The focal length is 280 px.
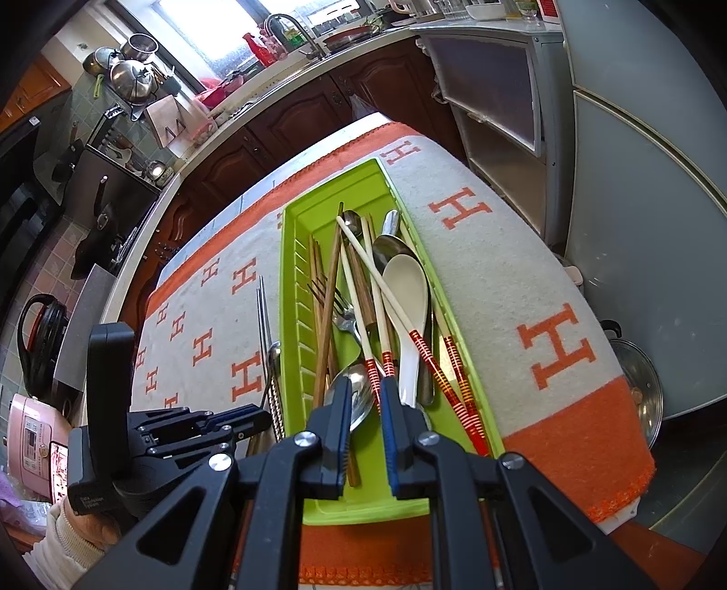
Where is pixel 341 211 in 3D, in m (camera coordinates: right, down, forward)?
(-0.025, -0.109, 0.287)

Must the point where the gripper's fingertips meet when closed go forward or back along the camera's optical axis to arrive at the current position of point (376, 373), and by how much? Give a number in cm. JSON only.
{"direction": "forward", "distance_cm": 5.1}

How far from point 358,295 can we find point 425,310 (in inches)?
2.29

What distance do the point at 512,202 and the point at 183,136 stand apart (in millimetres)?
1535

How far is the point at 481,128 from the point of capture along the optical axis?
2.454 feet

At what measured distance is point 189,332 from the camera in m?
0.362

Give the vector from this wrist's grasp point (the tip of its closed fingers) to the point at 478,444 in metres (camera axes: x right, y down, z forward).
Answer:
(0.061, 0.036, 0.002)

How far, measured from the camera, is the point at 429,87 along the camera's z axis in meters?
0.806

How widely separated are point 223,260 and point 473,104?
2.793 ft

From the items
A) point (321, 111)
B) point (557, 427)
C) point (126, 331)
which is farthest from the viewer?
point (321, 111)

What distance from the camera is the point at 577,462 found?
0.355ft

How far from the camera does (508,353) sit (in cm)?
16.3

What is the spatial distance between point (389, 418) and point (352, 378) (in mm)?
98

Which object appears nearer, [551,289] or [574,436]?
[574,436]

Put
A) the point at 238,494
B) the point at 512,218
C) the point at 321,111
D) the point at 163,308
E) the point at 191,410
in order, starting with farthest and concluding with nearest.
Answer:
the point at 321,111 > the point at 163,308 > the point at 191,410 > the point at 512,218 > the point at 238,494

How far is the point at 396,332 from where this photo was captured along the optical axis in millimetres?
190

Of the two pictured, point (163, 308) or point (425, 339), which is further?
point (163, 308)

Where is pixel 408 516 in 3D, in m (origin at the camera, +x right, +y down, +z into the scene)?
(0.020, 0.095, 0.103)

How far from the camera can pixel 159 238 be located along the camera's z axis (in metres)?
0.710

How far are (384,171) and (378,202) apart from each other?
54mm

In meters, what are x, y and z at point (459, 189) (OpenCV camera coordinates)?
(0.095, -0.124, 0.247)

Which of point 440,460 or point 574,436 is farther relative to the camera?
point 574,436

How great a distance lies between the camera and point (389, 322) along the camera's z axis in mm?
196

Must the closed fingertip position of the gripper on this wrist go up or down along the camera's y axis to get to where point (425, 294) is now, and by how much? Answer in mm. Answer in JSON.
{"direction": "up", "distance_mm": 49}

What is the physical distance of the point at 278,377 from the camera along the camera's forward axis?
0.237m

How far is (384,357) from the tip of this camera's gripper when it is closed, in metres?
0.052

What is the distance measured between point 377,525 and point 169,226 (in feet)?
3.387
